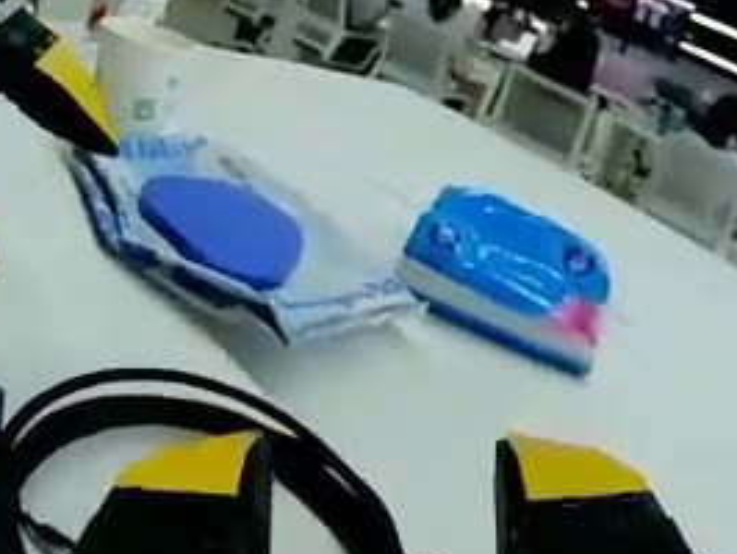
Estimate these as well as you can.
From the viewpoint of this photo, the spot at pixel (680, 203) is 272.7 cm away.
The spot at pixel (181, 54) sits 36.2 cm from the camera.
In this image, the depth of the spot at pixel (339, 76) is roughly 103.8 cm.
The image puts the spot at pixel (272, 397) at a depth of 24.1 cm.
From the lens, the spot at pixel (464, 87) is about 321.8 cm away.
